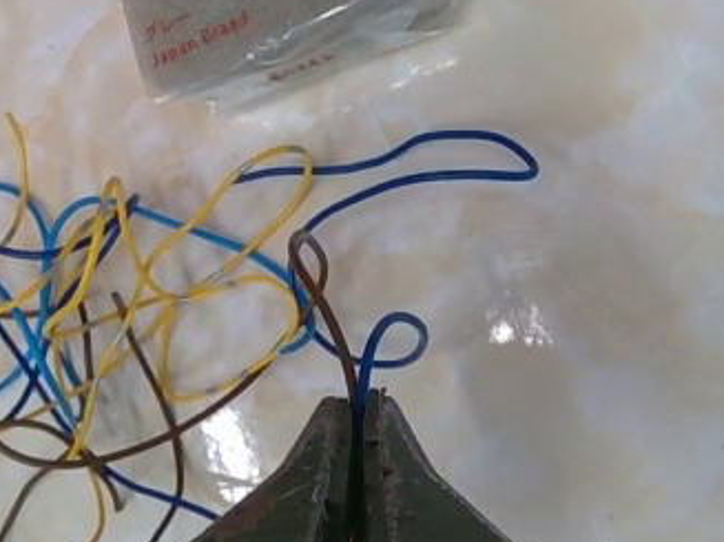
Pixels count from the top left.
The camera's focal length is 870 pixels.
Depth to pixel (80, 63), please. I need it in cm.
23.6 centimetres
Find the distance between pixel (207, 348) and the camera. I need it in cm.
22.1 centimetres
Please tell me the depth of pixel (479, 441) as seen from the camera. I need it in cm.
19.5 centimetres
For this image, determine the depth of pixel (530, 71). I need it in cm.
19.1 centimetres
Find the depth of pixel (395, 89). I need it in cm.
20.3 centimetres
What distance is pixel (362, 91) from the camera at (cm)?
20.6 centimetres
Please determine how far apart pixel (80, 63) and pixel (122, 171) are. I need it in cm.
3.3 centimetres
